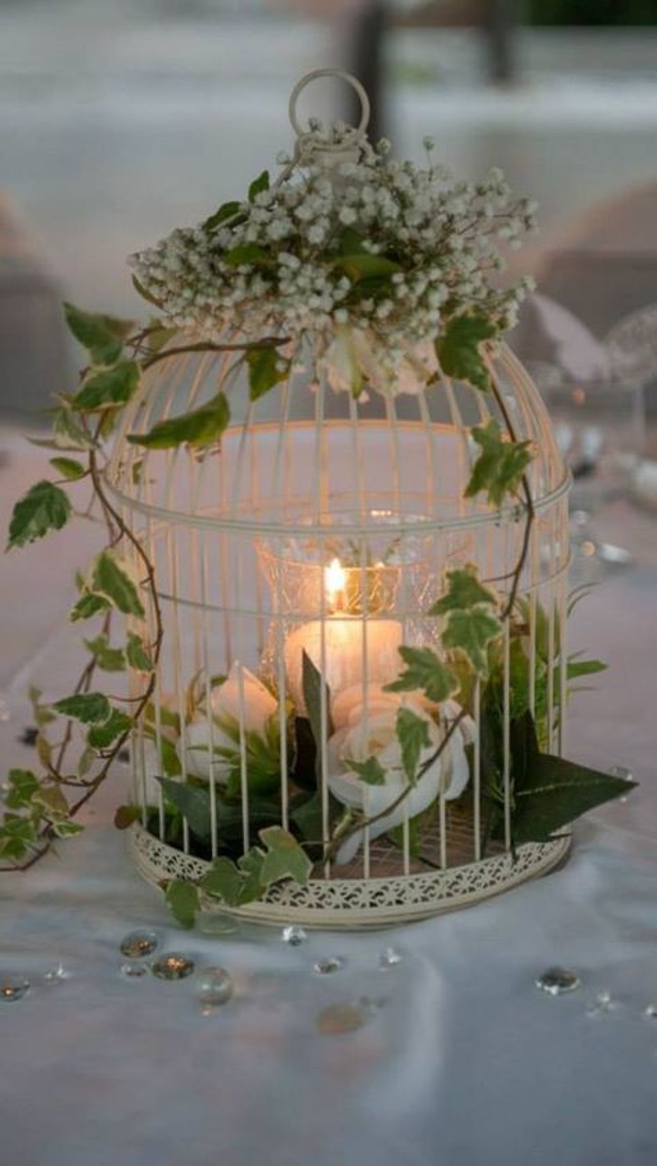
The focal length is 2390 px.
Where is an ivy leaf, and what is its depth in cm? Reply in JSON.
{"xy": [189, 427], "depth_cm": 97.5}
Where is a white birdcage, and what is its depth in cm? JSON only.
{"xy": [345, 606], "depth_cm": 111.5}
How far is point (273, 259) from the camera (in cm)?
99.5
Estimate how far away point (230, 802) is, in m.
1.08
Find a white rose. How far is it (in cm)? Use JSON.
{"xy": [390, 759], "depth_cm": 102.8}
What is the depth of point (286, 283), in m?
0.98
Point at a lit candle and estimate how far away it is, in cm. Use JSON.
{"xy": [341, 645], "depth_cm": 109.7}
